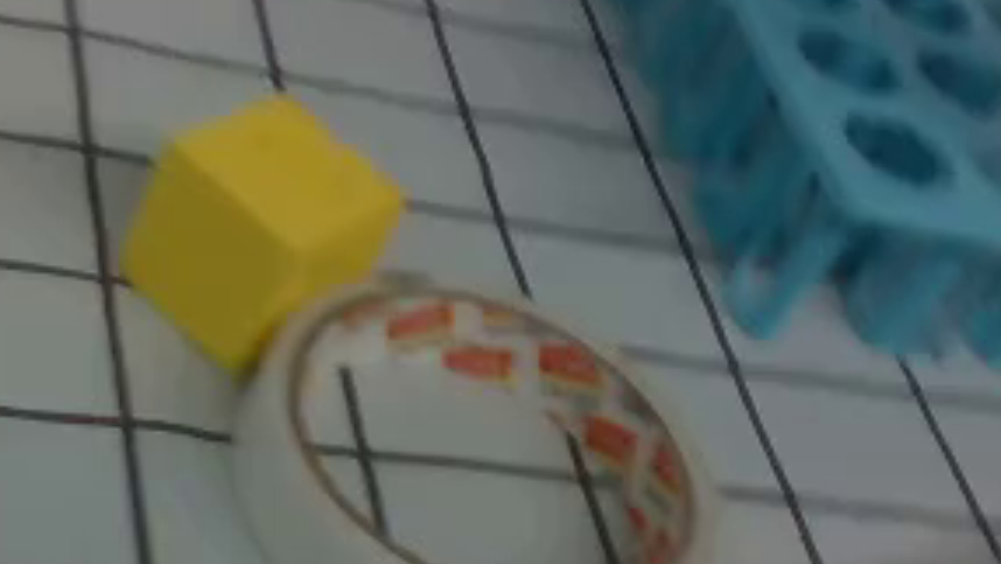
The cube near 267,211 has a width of 4.7 centimeters.
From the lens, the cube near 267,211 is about 39.1 centimeters away.
